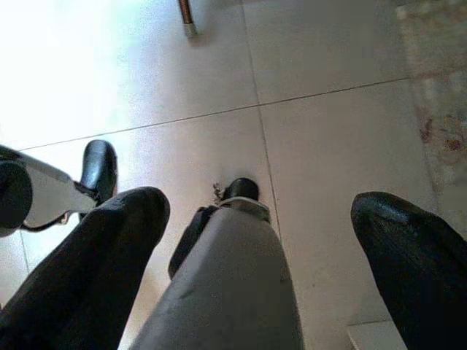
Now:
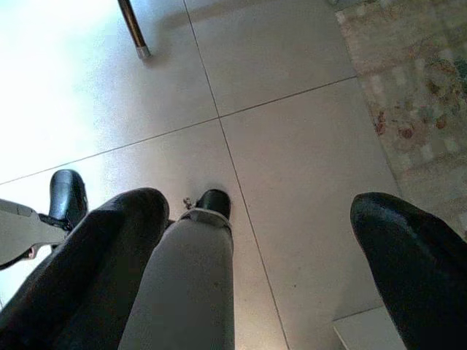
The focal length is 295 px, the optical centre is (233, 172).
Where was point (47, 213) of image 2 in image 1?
[79, 180]
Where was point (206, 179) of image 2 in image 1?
[237, 167]
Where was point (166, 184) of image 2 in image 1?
[197, 166]
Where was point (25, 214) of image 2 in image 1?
[63, 181]
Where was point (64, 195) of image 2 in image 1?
[96, 165]
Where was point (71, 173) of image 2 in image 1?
[105, 144]
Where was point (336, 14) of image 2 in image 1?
[397, 9]
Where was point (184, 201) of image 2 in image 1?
[214, 186]
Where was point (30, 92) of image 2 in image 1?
[73, 59]
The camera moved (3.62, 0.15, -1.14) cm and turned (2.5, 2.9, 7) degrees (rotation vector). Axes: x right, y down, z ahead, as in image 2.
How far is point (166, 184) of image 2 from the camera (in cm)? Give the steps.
Match in image 1: (197, 166)
Lens distortion: small
With the camera's turn undone = (197, 166) rotated by (-2.5, -2.9, -7) degrees = (182, 184)
Disparity in x = 182 - 166 = 16 px
Pixels from centre = 182 - 233 = -51 px
Depth = (focal length * move right - pixels from centre * move ahead) / disparity = (295 * 3.62 - (-51) * (-1.14)) / 16 = (1067.9 - 58.14) / 16 = 1009.76 / 16 = 63.1 cm
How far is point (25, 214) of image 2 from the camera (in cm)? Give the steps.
Match in image 1: (63, 181)
Lens distortion: small
With the camera's turn undone = (63, 181) rotated by (-2.5, -2.9, -7) degrees = (45, 217)
Disparity in x = 45 - 25 = 20 px
Pixels from centre = 45 - 233 = -188 px
Depth = (focal length * move right - pixels from centre * move ahead) / disparity = (295 * 3.62 - (-188) * (-1.14)) / 20 = (1067.9 - 214.32) / 20 = 853.58 / 20 = 42.7 cm
